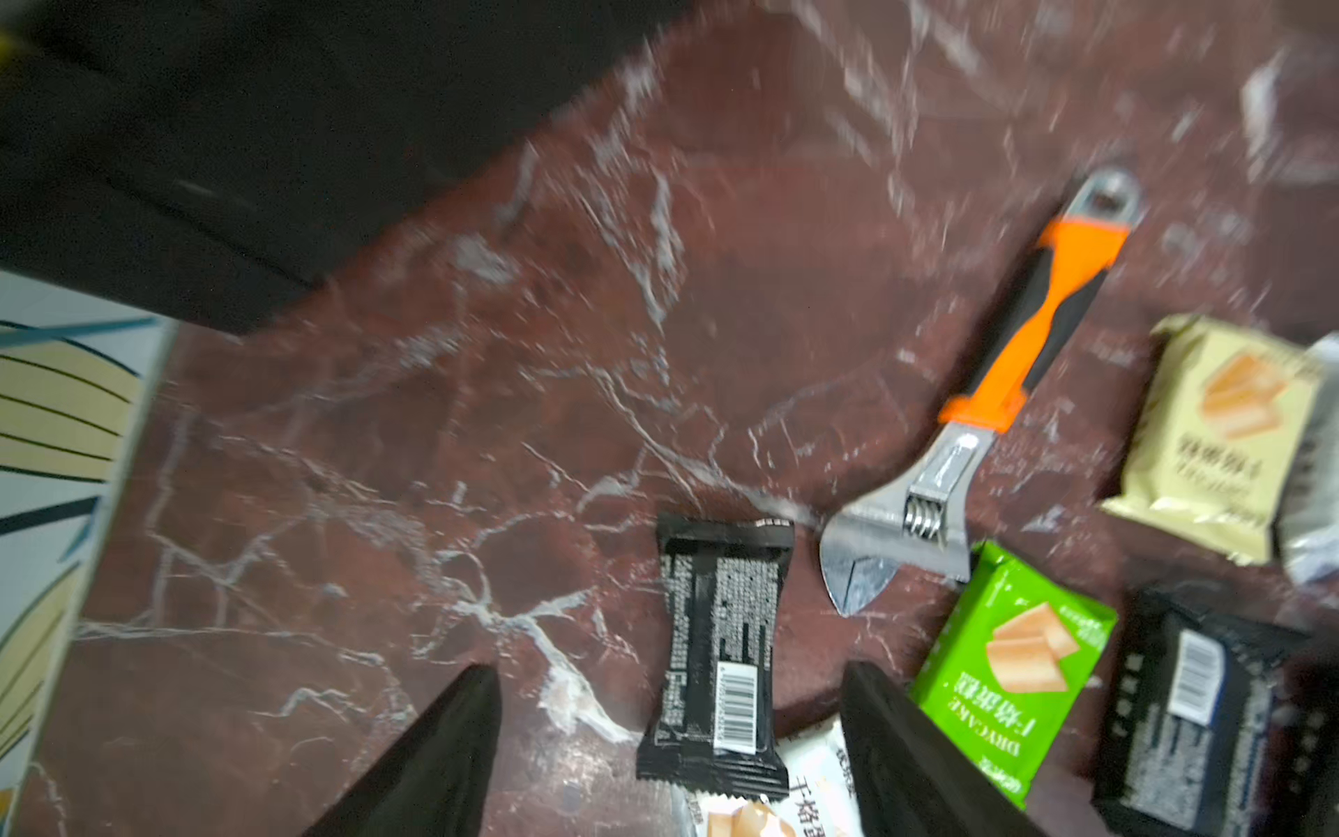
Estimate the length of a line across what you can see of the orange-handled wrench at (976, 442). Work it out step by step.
True size ≈ 20.1 cm
Edge pixels: (851, 614), (1140, 220)
Size in pixels = √((1140 − 851)² + (614 − 220)²) = 489 px
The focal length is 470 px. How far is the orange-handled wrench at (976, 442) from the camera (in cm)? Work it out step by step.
Distance from the camera = focal length × true size ÷ size in pixels = 470 × 20.1 ÷ 489 = 19.3 cm
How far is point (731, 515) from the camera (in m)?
0.197
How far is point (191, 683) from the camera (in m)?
0.202
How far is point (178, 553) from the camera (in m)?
0.209
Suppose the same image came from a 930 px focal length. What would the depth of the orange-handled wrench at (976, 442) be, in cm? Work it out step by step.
Distance from the camera = focal length × true size ÷ size in pixels = 930 × 20.1 ÷ 489 = 38.2 cm
